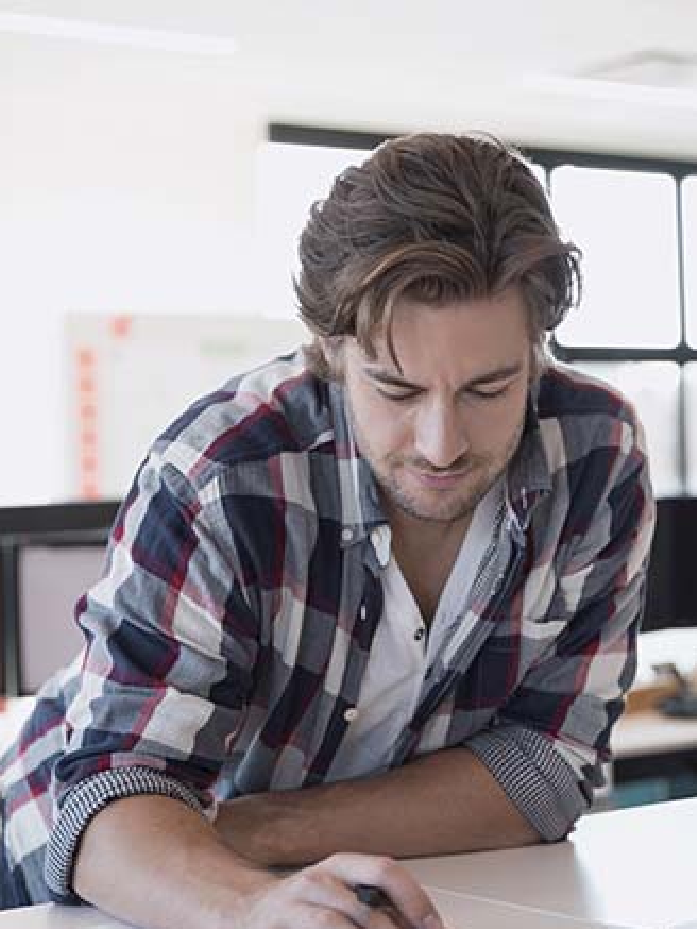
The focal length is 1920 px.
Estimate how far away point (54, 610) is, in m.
3.822
